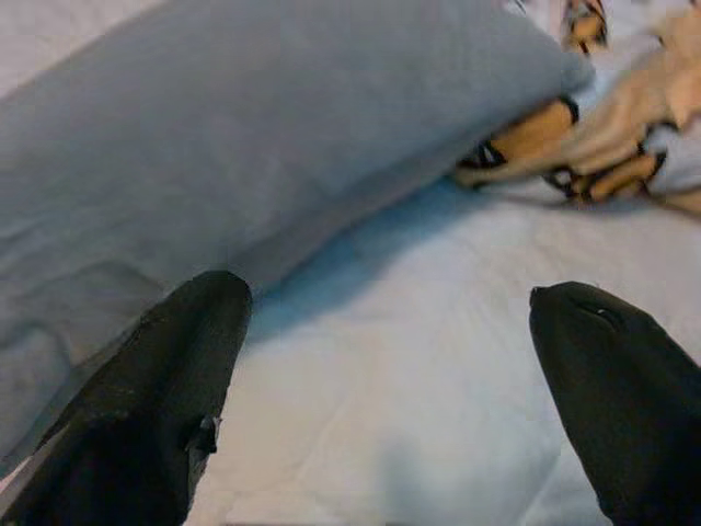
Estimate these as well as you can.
I need to know if the point at (467, 91) is closer than 41cm to the camera. Yes or no?

yes

In this image, which is closer: the point at (422, 430) or the point at (296, 178)?

the point at (296, 178)

Could you check if the point at (48, 119) is closer to the camera than 50cm? Yes or no?

yes

The point at (619, 482) — depth?

7.1cm

